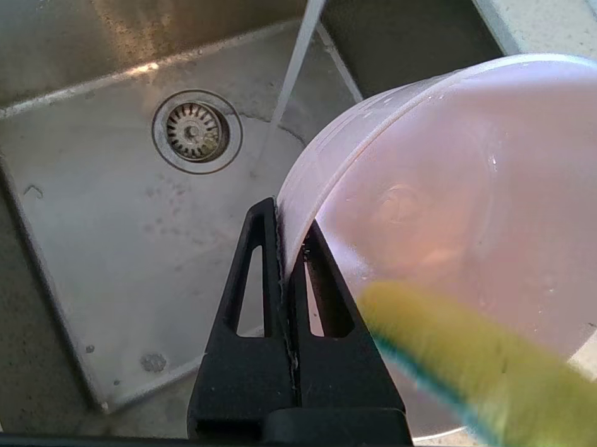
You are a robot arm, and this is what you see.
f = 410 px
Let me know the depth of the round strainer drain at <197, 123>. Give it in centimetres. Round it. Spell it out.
fifty-four centimetres
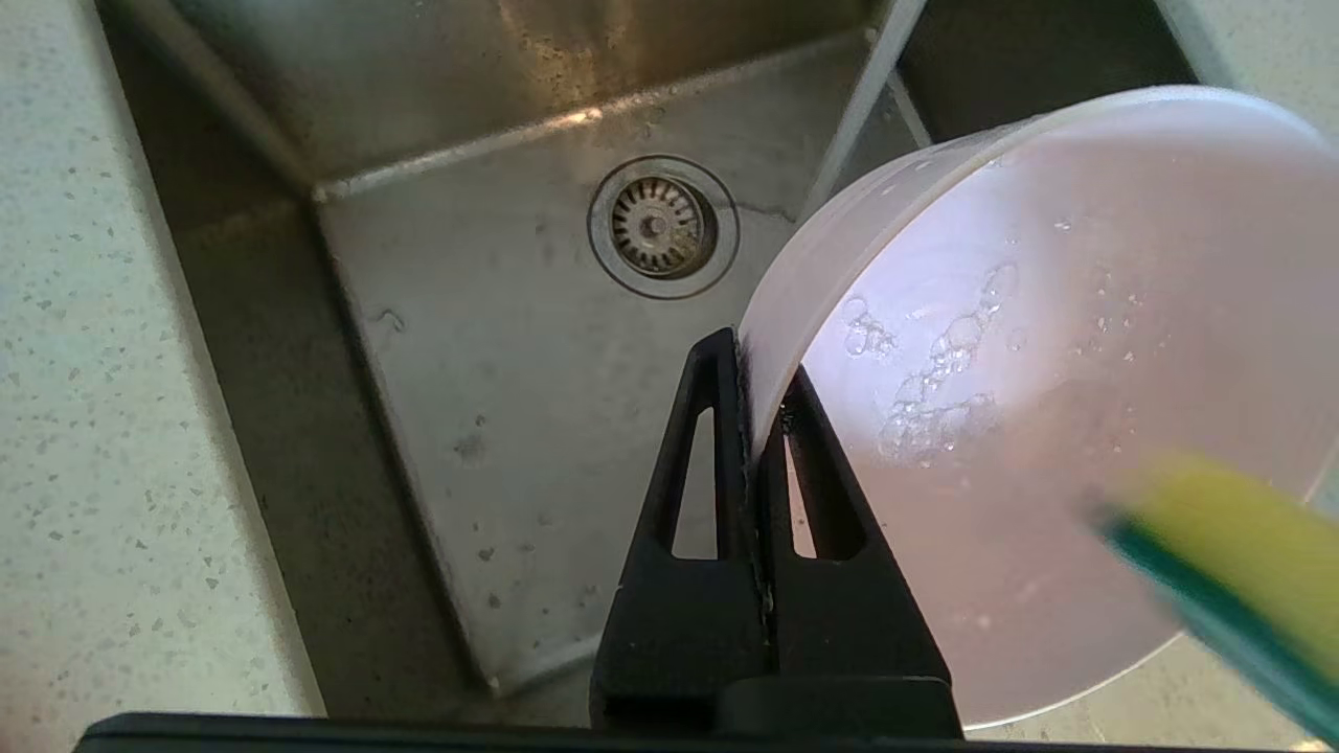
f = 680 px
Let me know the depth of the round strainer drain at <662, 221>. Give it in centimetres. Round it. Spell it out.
fifty-three centimetres
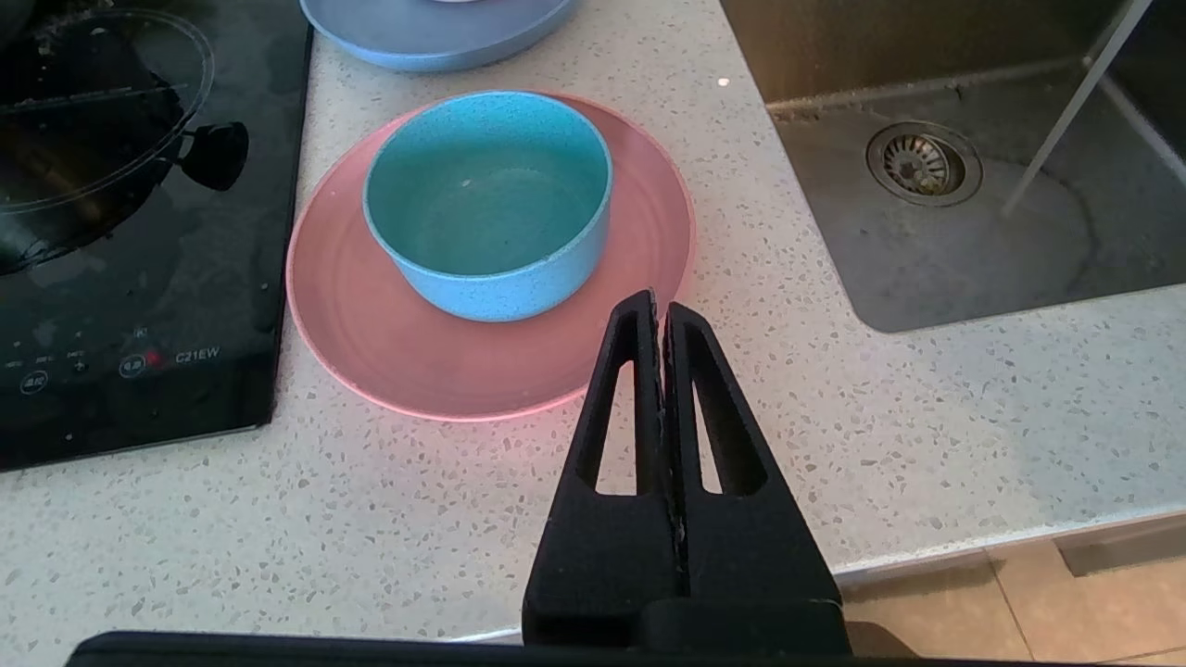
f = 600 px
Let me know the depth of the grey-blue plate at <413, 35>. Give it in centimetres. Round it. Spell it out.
thirty-four centimetres
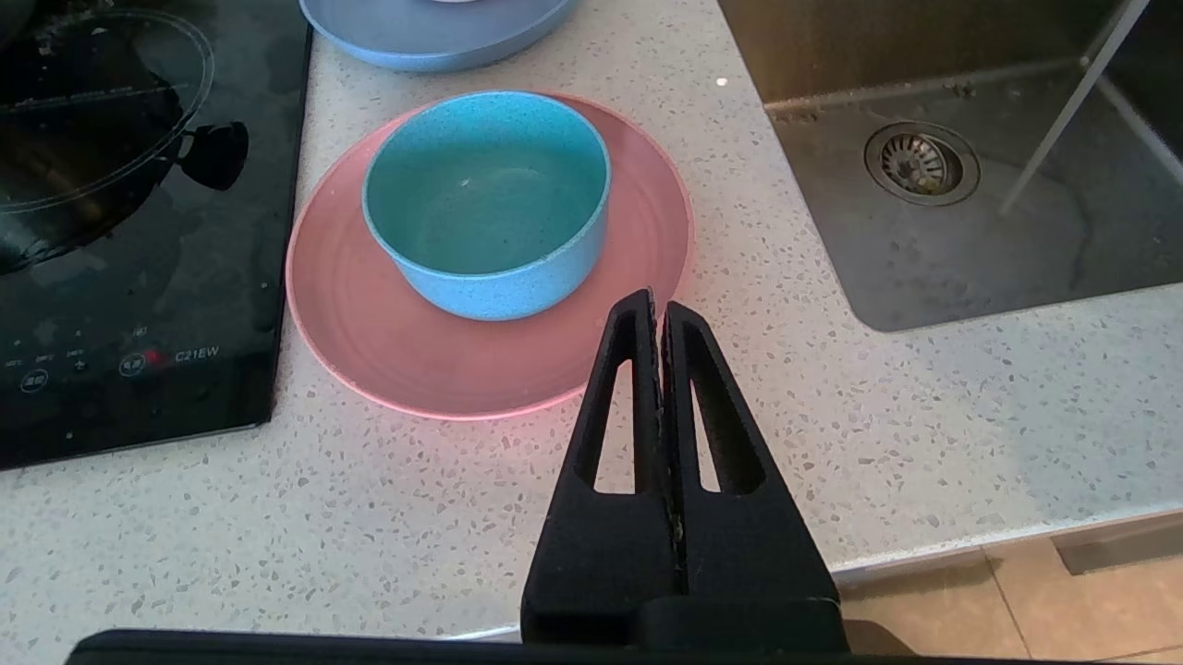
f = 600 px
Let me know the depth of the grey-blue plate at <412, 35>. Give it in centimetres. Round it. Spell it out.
thirty-five centimetres
